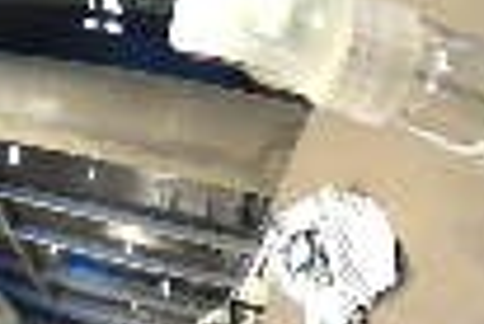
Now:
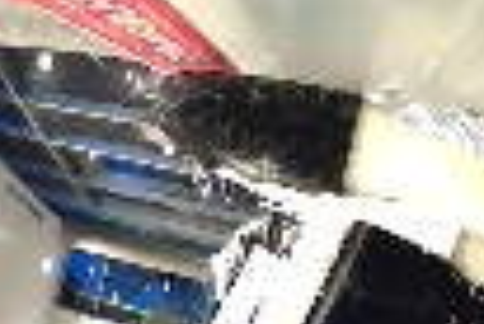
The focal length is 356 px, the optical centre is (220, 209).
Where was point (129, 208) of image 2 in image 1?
[88, 306]
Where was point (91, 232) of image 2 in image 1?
out of view
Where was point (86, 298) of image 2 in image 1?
out of view
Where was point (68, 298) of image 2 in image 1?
out of view
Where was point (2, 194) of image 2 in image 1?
out of view
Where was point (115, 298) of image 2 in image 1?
out of view
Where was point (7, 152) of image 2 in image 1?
out of view
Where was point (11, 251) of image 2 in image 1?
out of view
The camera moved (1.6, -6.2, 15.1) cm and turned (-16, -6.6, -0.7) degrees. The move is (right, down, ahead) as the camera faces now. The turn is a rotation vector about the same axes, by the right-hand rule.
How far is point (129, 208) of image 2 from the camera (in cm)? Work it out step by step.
Same point in image 1: (88, 306)
Lens distortion: too large to triangulate
Depth ≈ 571.3 cm
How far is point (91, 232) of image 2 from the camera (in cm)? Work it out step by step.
Same point in image 1: out of view, so can't triangulate
Depth ≈ 631.7 cm
